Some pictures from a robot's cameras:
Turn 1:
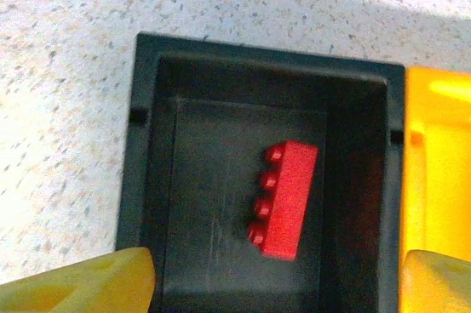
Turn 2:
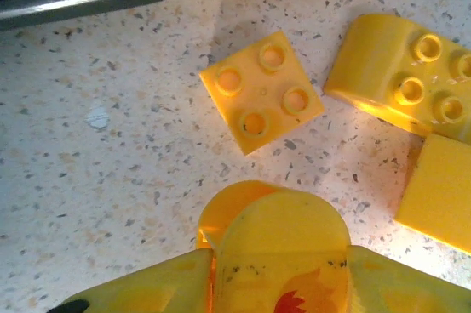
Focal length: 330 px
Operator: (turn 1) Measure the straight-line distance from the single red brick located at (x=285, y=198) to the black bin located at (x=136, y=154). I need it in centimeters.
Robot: It comes to 8.5 centimetres.
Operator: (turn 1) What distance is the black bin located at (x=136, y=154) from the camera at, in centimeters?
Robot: The depth is 12.9 centimetres.
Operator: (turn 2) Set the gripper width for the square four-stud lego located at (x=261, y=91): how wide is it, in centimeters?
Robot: That'd be about 3.1 centimetres.
